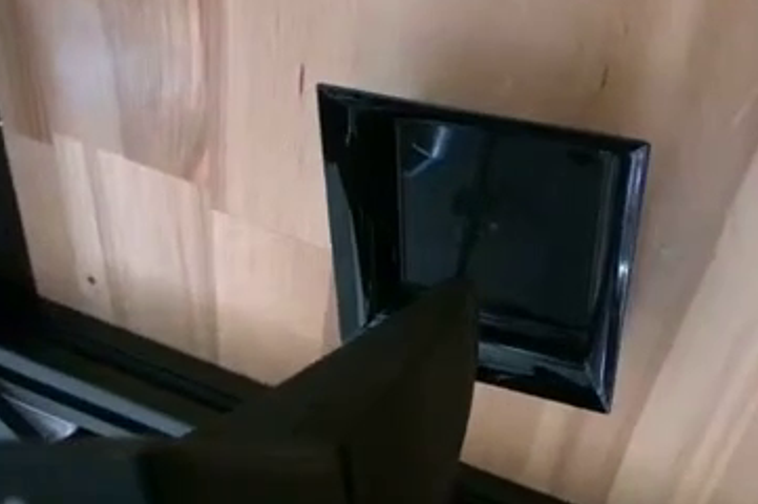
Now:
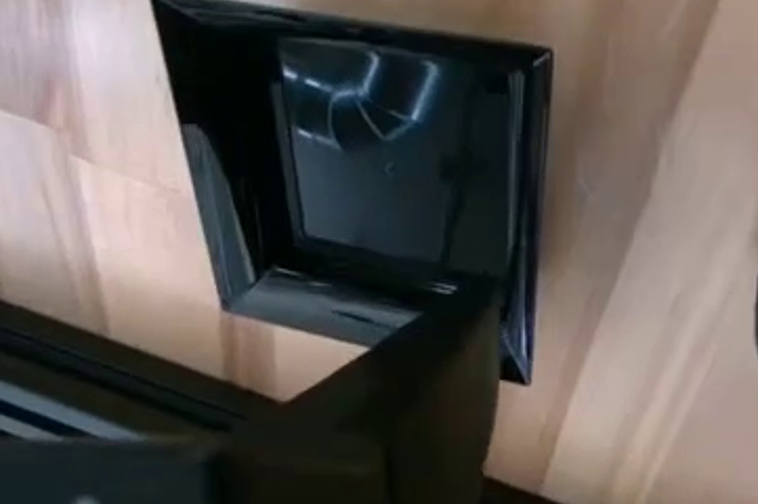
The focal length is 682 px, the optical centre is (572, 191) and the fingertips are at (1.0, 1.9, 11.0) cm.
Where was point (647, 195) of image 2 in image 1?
[712, 256]
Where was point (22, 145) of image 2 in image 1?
[166, 199]
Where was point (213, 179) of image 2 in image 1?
[350, 236]
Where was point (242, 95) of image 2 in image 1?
[376, 165]
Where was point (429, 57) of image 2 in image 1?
[537, 140]
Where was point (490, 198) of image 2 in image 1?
[579, 256]
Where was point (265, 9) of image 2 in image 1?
[405, 101]
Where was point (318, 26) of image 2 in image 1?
[453, 118]
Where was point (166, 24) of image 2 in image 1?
[329, 114]
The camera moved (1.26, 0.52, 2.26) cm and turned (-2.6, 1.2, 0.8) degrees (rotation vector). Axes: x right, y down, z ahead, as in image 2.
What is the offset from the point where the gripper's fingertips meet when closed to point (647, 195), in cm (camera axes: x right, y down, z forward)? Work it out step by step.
Match in image 1: (712, 256)
Lens distortion: small
Corrected for the turn = (712, 256) rotated by (2.6, -1.2, -0.8) degrees = (697, 223)
Parallax in x = 697 - 647 = 50 px
Pixels from centre = 697 - 572 = 125 px
Depth = (focal length * move right - pixels from centre * move ahead) / parallax = (682 * 1.26 - 125 * 2.26) / 50 = (859.32 - 282.5) / 50 = 576.82 / 50 = 11.5 cm
Right of the camera = (x - centre x) * depth / focal length = (647 - 572) * 11.5 / 682 = 1.3 cm
Down from the camera = (y - centre y) * depth / focal length = (195 - 191) * 11.5 / 682 = 0.1 cm
Offset = (right, down, depth) - fingertips = (1.3, 0.1, 11.5) - (1.0, 1.9, 11.0) = (0.3, -1.8, 0.5) cm
Would the fingertips close on that exact spot? maybe
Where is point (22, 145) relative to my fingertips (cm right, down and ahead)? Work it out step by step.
Match in image 1: (166, 199)
Lens distortion: small
Corrected for the turn = (166, 199) rotated by (2.6, -1.2, -0.8) degrees = (146, 174)
Parallax in x = 146 - 22 = 124 px
Pixels from centre = 146 - 572 = -426 px
Depth = (focal length * move right - pixels from centre * move ahead) / parallax = (682 * 1.26 - (-426) * 2.26) / 124 = (859.32 - (-962.76)) / 124 = 1822.08 / 124 = 14.7 cm
Right of the camera = (x - centre x) * depth / focal length = (22 - 572) * 14.7 / 682 = -11.9 cm
Down from the camera = (y - centre y) * depth / focal length = (145 - 191) * 14.7 / 682 = -1.0 cm
Offset = (right, down, depth) - fingertips = (-11.9, -1.0, 14.7) - (1.0, 1.9, 11.0) = (-12.9, -2.9, 3.7) cm
Would the fingertips close on that exact spot? no
